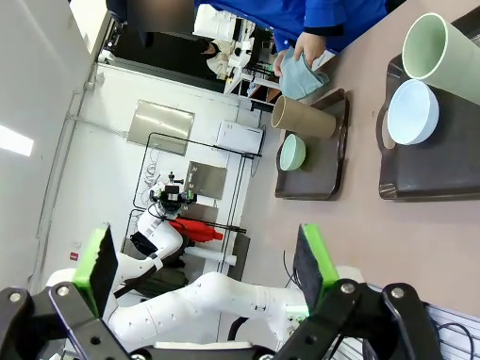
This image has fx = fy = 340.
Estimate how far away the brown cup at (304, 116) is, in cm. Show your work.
Actual span ≈ 7.0 cm
Edges: (301, 133), (307, 106)
Apparent span = √((307 − 301)² + (133 − 106)²) = 28 px
Depth = focal length × actual span ÷ apparent span = 340 × 7.0 ÷ 28 = 85.0 cm
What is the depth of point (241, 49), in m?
3.319
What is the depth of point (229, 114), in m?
4.493
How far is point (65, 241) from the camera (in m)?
3.962
